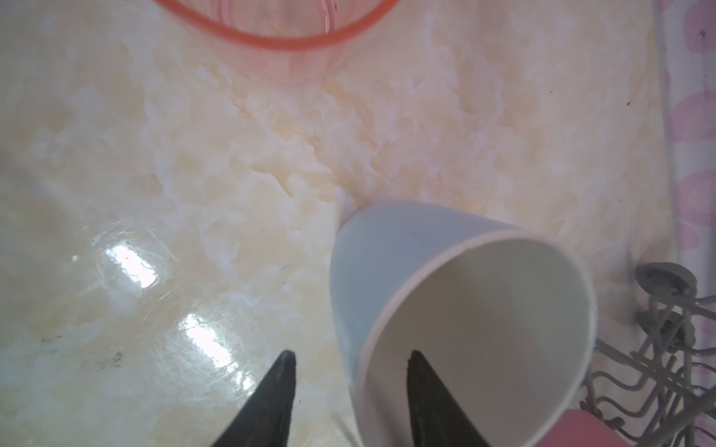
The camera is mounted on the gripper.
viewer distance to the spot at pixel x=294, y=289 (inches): 6.6
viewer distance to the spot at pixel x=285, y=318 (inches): 6.7
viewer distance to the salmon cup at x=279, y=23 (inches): 5.2
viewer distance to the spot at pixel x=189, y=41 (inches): 4.9
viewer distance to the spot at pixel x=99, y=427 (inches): 6.2
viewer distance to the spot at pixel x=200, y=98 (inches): 5.2
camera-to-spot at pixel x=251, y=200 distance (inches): 5.8
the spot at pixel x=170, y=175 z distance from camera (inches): 5.4
